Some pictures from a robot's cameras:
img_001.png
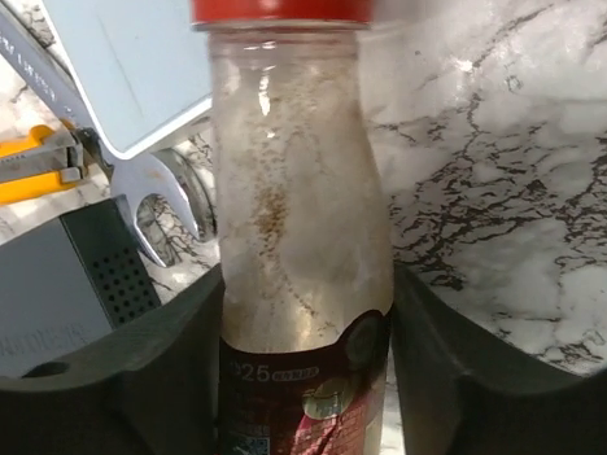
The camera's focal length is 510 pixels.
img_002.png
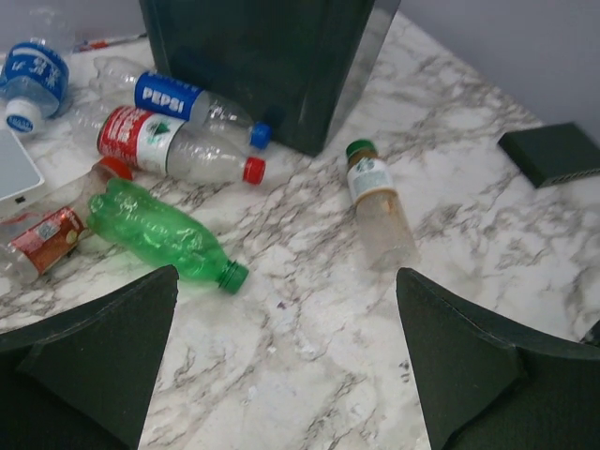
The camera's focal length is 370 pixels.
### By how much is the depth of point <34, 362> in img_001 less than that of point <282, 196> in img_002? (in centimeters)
18.1 centimetres

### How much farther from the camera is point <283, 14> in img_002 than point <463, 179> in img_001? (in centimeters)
22.3 centimetres

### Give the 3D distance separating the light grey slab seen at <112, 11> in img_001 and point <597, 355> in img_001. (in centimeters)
around 16.6 centimetres

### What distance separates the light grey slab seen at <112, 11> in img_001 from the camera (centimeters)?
around 15.2 centimetres

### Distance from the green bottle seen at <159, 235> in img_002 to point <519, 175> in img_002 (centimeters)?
around 51.9 centimetres

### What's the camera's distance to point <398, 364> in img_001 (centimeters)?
around 12.3 centimetres

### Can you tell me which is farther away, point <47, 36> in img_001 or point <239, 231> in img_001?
point <47, 36> in img_001

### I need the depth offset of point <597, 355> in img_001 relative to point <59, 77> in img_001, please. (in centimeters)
around -8.3 centimetres

